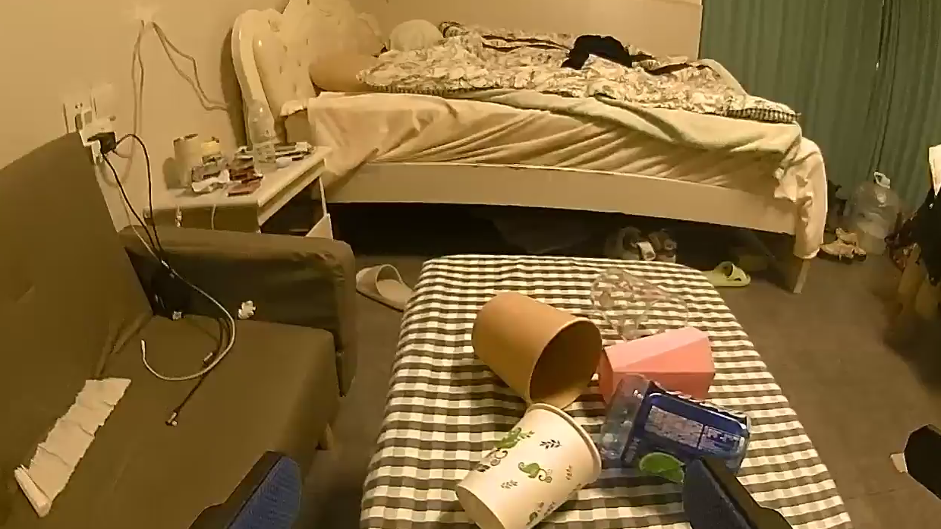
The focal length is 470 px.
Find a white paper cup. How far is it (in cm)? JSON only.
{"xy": [547, 457], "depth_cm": 28.5}
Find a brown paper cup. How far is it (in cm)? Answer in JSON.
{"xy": [539, 347], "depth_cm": 35.3}
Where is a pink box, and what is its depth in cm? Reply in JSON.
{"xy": [678, 357], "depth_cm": 37.7}
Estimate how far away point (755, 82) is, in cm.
242.8
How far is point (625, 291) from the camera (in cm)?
56.6
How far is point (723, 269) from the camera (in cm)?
162.4
